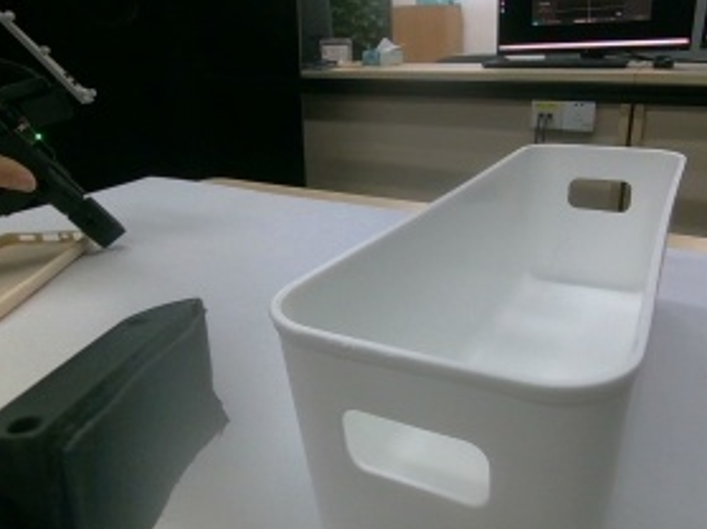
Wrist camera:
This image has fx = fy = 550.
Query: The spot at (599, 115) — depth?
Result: 1.418 m
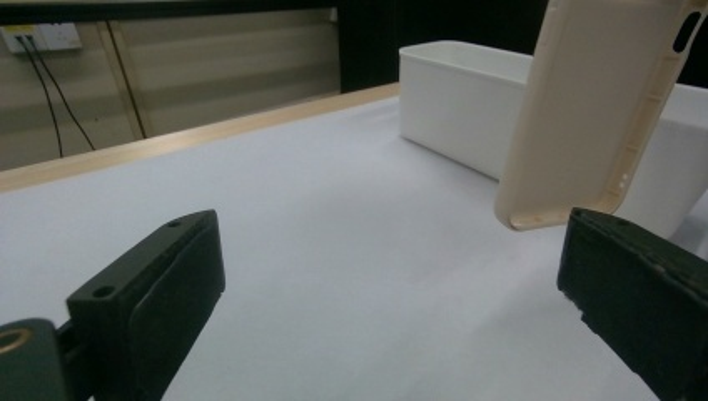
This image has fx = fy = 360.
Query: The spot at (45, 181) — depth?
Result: 0.359 m
